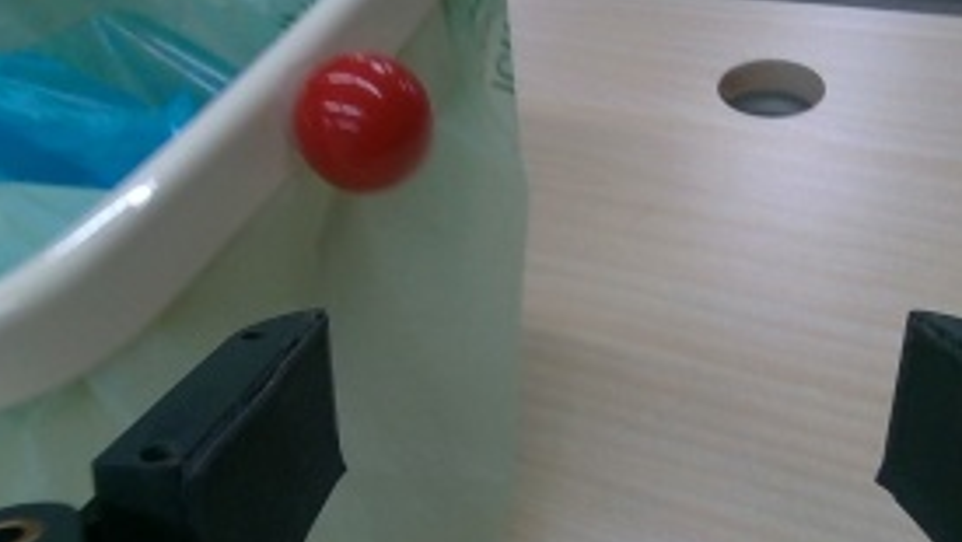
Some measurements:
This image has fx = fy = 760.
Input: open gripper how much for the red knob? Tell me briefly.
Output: The red knob: about 2.4 cm.
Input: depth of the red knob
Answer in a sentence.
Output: I'd say 13.1 cm.
